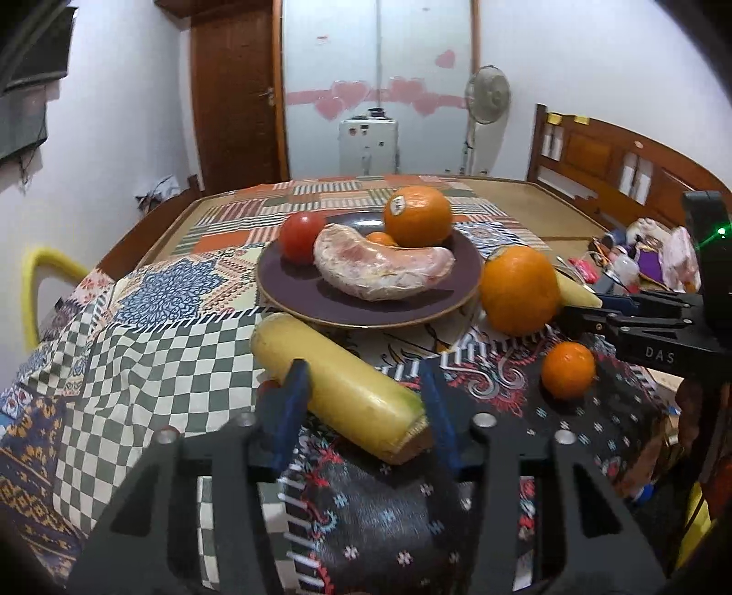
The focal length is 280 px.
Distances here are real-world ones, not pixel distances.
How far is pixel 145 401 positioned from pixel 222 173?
9.268 ft

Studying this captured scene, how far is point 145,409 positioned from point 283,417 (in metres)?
0.13

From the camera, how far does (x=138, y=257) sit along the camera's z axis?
65.9cm

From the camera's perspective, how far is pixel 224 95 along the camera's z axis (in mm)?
1853

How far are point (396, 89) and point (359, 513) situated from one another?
7.466 feet

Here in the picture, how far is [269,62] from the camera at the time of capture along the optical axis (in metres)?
1.75

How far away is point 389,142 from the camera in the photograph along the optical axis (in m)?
1.57

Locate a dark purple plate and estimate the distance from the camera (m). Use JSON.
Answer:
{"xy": [320, 302], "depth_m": 0.204}

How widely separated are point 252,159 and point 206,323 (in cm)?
264.4

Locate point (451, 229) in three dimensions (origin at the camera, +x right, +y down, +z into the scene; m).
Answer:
(0.079, -0.062, 0.253)

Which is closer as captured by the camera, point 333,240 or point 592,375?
point 592,375

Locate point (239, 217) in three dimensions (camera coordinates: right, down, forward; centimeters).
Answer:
(-45.2, -27.3, 89.4)

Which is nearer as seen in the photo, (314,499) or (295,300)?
(314,499)

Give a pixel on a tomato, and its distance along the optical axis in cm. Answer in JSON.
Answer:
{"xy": [301, 236], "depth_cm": 22.7}

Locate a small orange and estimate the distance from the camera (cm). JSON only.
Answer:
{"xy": [567, 369], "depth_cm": 12.9}

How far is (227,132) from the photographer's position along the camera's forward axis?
2.08m

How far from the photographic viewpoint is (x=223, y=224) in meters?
0.86

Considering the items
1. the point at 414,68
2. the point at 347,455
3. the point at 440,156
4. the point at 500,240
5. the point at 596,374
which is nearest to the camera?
the point at 347,455

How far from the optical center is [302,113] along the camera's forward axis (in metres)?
1.70

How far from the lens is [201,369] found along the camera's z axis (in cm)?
16.4

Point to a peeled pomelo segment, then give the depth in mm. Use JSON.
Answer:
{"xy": [380, 269], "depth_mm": 196}
